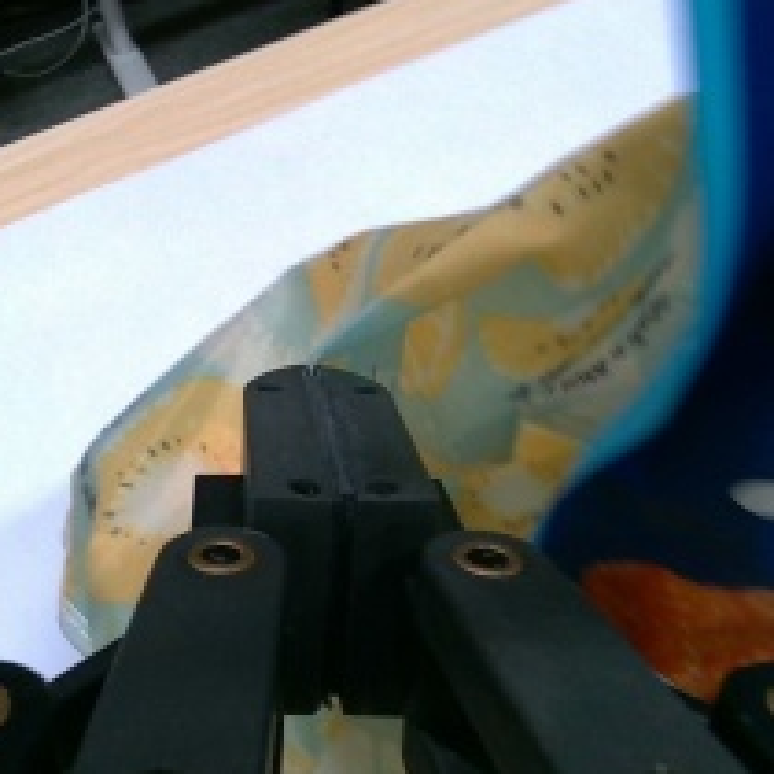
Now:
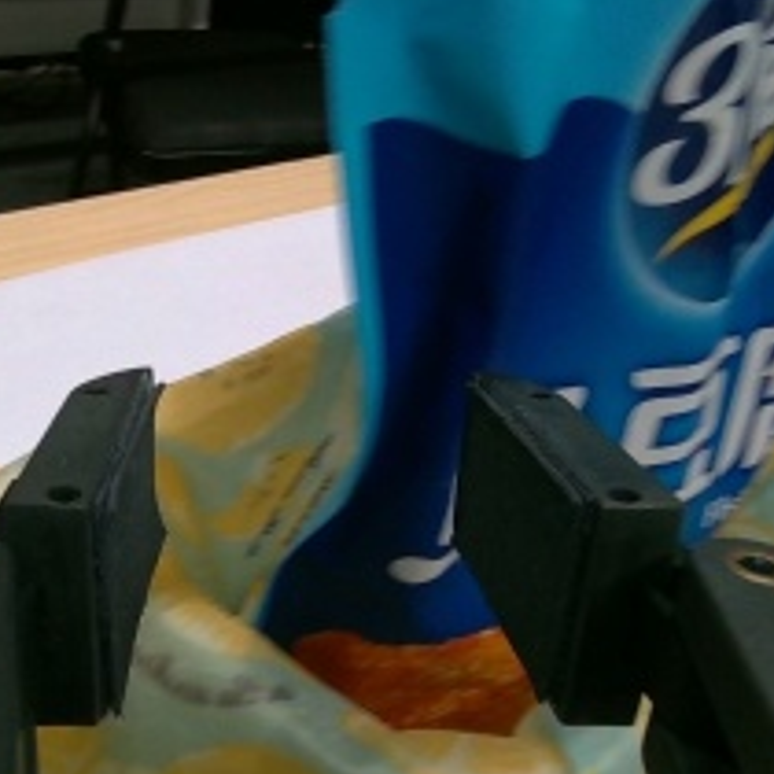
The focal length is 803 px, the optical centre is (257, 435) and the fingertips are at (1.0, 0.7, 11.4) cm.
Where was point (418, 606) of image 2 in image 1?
[773, 545]
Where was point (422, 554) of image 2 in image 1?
out of view
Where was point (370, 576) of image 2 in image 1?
[702, 503]
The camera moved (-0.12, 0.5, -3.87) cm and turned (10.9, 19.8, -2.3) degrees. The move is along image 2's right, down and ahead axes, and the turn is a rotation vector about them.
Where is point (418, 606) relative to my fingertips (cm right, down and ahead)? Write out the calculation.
In image 1: (773, 545)
Lens distortion: small
Without the rotation = (773, 545) rotated by (-10.9, -19.8, 2.3) degrees = (447, 694)
Parallax in y = 694 - 606 = 88 px
Pixels from centre = 694 - 435 = 259 px
Depth = (focal length * move down - pixels from centre * move ahead) / parallax = (803 * 0.5 - 259 * (-3.87)) / 88 = (401.5 - (-1002.33)) / 88 = 1403.83 / 88 = 16.0 cm
Right of the camera = (x - centre x) * depth / focal length = (418 - 257) * 16.0 / 803 = 3.2 cm
Down from the camera = (y - centre y) * depth / focal length = (606 - 435) * 16.0 / 803 = 3.4 cm
From the fingertips = (right, down, depth) - fingertips = (3.2, 3.4, 16.0) - (1.0, 0.7, 11.4) = (2.2, 2.7, 4.6) cm
Between the fingers? no
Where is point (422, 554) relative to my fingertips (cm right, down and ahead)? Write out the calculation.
In image 1: out of view, so can't triangulate
Depth by eye ≈ 14.6 cm
Right of the camera = (x - centre x) * depth / focal length = (422 - 257) * 14.6 / 803 = 3.0 cm
Down from the camera = (y - centre y) * depth / focal length = (554 - 435) * 14.6 / 803 = 2.2 cm
From the fingertips = (right, down, depth) - fingertips = (3.0, 2.2, 14.6) - (1.0, 0.7, 11.4) = (2.0, 1.5, 3.2) cm
Between the fingers? no
